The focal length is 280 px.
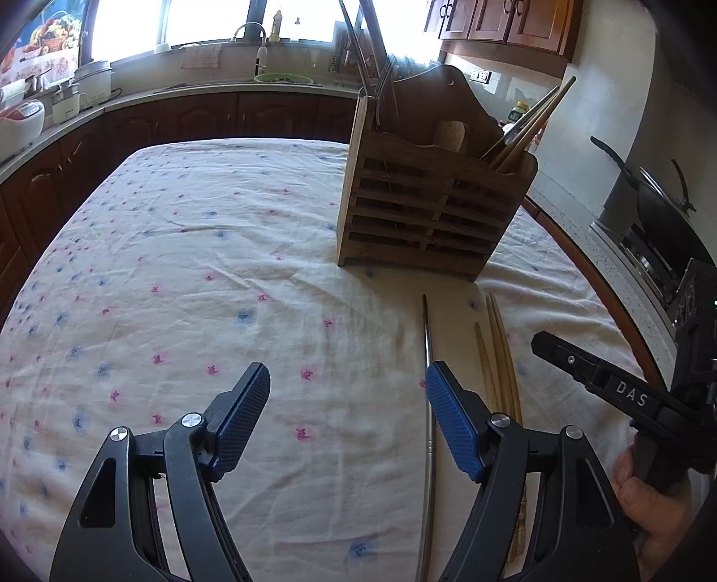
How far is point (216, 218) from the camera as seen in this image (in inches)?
9.84

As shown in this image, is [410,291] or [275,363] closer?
[275,363]

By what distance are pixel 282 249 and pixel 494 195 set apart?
0.605ft

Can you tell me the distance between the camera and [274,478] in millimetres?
114

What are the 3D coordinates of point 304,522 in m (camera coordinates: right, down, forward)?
(-0.020, 0.112, 0.100)

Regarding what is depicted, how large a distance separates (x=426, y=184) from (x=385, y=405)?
15.2cm

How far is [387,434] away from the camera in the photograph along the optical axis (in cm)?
14.2

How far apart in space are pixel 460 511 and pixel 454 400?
3.71 inches

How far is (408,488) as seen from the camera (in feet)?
0.396

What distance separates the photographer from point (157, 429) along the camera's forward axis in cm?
11.3

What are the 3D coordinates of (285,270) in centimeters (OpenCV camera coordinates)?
(-4.7, -1.9, 21.6)

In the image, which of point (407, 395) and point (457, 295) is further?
point (457, 295)

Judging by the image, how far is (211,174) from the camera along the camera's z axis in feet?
1.042

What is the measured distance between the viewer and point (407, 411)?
6.06 inches

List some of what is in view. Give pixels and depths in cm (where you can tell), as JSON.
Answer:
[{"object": "white rice cooker", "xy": [22, 122]}, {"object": "green bowl", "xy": [282, 79], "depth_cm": 101.0}, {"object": "white tablecloth", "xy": [223, 250], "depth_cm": 21.9}, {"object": "sink faucet", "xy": [262, 53]}, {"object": "bright window", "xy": [201, 17]}, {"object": "black wok", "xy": [654, 197]}]

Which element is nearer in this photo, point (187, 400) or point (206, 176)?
point (187, 400)

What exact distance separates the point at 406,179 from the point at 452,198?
0.043 metres

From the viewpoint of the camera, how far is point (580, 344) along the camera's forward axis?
0.736ft
